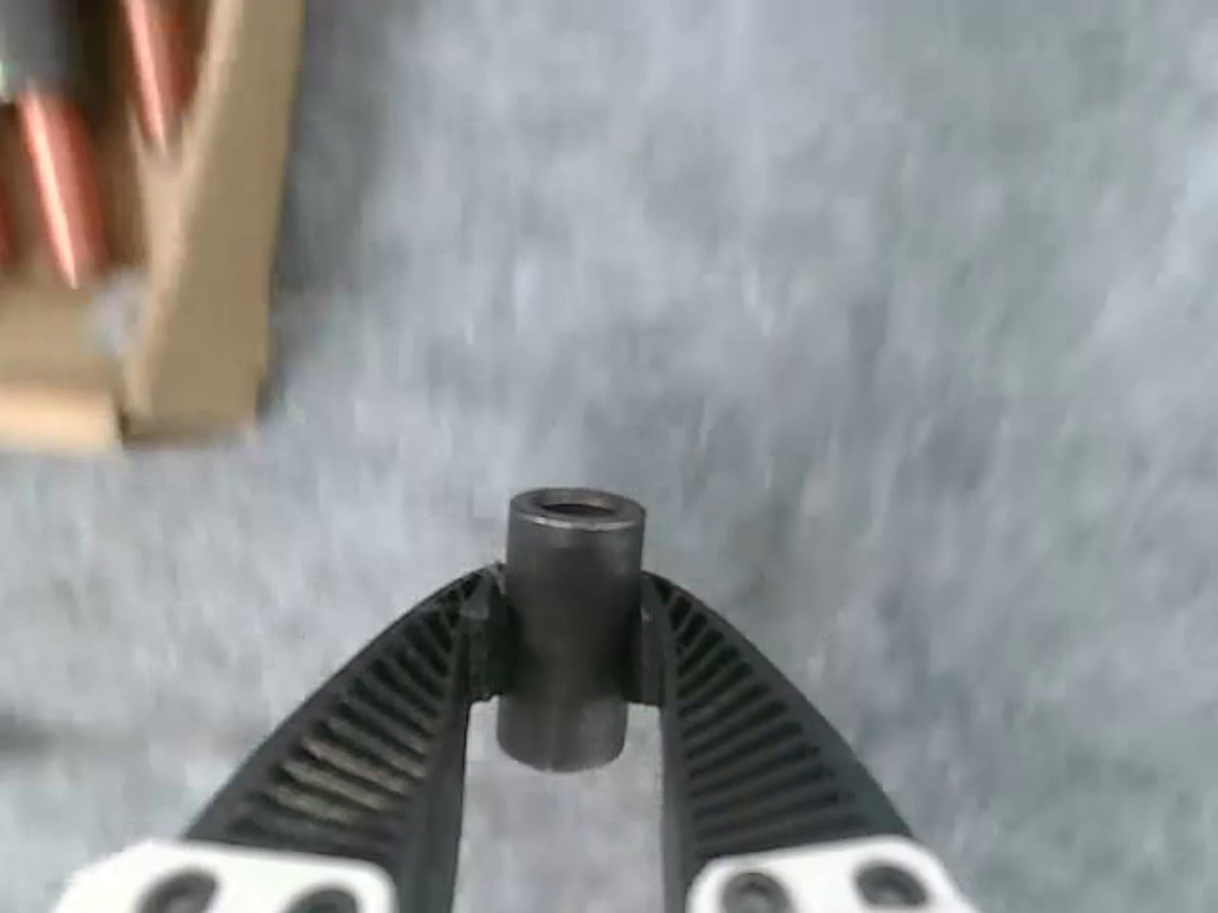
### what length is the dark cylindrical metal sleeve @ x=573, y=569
38 mm

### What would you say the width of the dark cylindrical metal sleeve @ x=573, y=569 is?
15 mm

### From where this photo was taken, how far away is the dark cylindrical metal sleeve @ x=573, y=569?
111 mm

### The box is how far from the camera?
119 mm

